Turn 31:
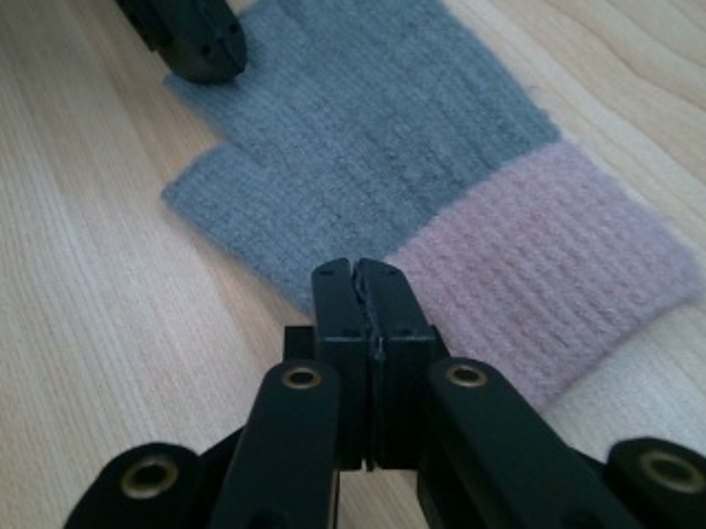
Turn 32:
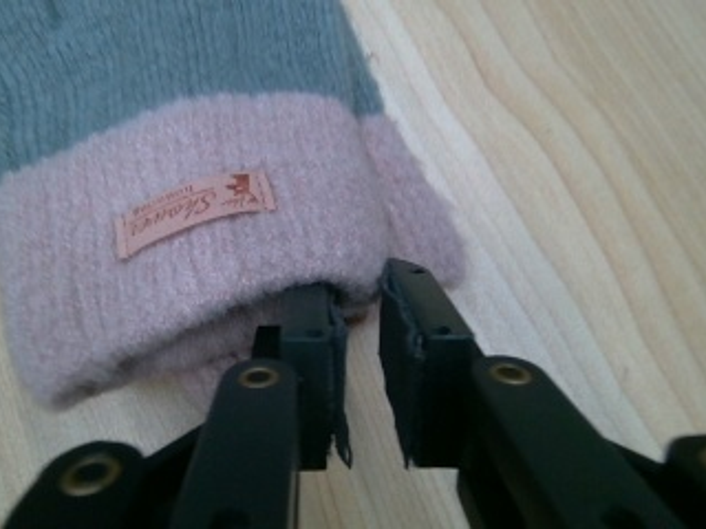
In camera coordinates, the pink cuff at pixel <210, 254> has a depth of 8.9 centimetres.
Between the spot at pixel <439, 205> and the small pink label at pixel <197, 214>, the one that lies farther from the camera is the spot at pixel <439, 205>.
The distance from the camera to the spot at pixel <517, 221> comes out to 14.8 centimetres.
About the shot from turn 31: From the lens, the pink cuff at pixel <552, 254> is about 12.1 centimetres away.
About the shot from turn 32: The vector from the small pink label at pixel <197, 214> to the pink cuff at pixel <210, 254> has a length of 0.9 centimetres.
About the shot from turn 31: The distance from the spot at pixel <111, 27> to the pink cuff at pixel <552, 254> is 17.1 centimetres.
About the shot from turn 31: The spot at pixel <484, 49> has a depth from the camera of 15.4 centimetres.
